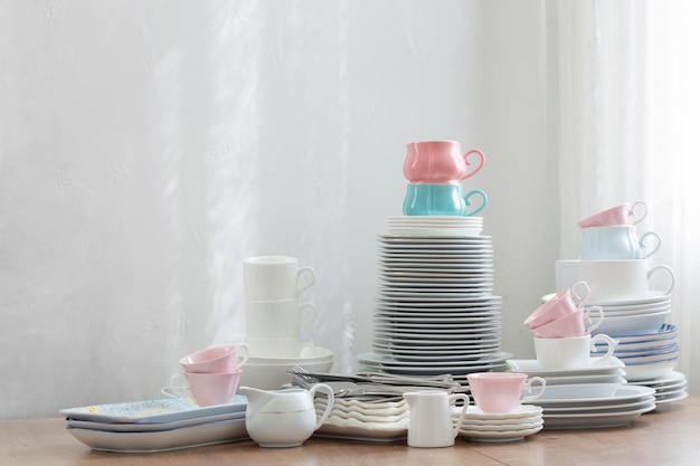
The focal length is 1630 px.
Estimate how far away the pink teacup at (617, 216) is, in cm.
295.7
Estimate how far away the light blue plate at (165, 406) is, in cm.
266.9
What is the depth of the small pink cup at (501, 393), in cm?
267.7
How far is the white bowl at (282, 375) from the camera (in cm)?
290.6
